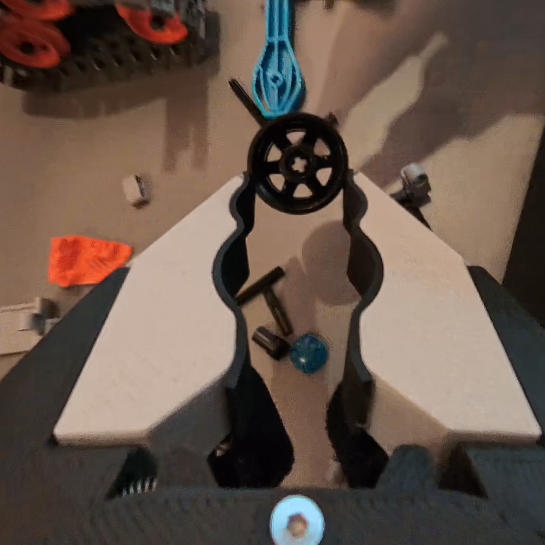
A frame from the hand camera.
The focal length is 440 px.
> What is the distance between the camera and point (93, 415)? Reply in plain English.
I'd estimate 0.070 meters.
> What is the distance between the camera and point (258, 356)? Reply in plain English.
I'd estimate 0.204 meters.
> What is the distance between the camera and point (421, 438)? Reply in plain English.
I'd estimate 0.066 meters.
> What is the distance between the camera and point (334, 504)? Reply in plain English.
I'd estimate 0.054 meters.
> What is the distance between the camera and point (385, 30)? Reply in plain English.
I'd estimate 0.203 meters.
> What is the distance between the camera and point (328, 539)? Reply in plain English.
I'd estimate 0.052 meters.
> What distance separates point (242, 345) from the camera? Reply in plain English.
The depth is 0.078 meters.
